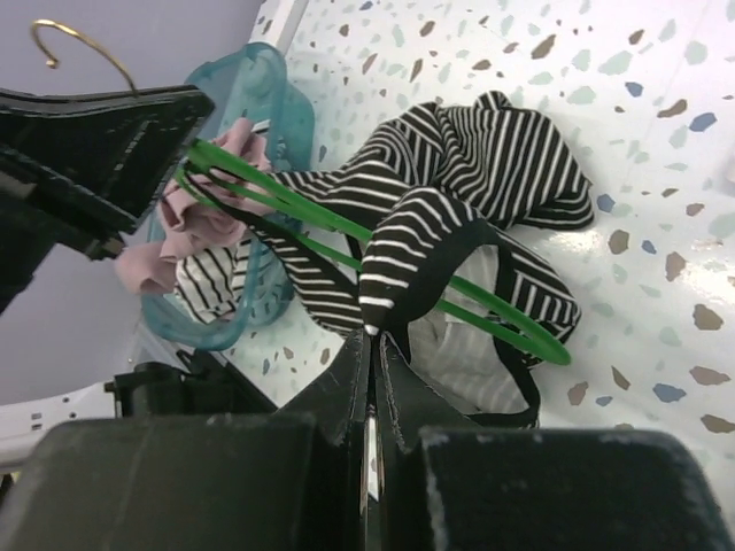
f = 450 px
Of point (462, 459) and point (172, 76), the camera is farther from point (172, 76).
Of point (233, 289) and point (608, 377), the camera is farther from point (233, 289).
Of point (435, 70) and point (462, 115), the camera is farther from point (435, 70).
